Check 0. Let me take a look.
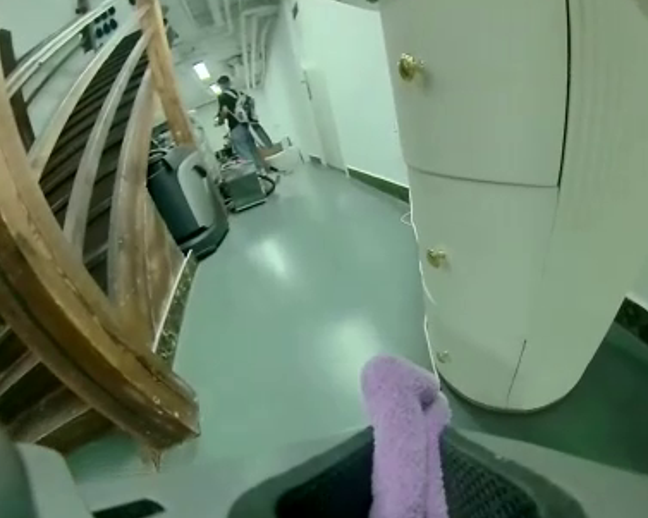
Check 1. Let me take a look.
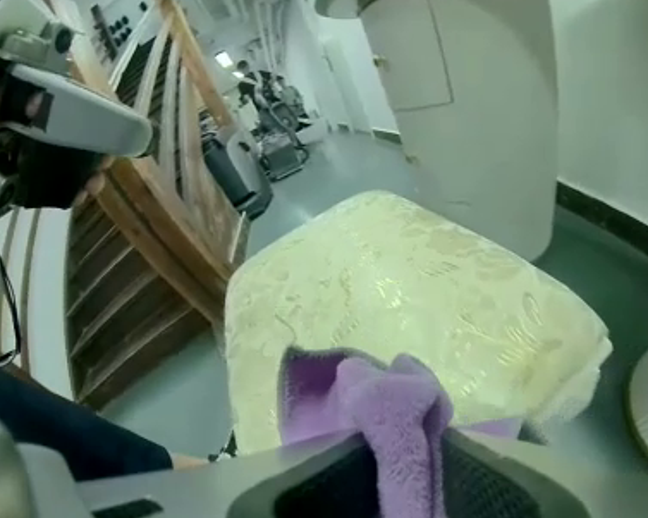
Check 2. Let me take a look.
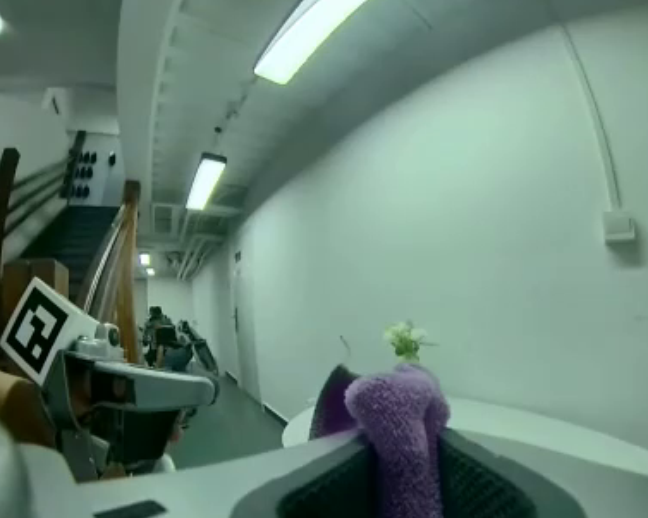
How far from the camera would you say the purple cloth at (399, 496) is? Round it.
6 cm.
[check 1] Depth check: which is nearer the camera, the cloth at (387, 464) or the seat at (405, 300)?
The cloth.
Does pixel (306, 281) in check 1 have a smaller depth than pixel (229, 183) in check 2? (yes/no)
Yes.
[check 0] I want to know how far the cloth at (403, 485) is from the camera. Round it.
6 cm.
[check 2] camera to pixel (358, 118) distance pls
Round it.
156 cm.
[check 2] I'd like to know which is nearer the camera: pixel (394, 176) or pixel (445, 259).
Pixel (445, 259).
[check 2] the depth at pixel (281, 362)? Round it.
229 cm.
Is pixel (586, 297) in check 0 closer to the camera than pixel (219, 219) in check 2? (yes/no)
Yes.
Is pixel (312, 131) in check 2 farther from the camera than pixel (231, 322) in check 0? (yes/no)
Yes.
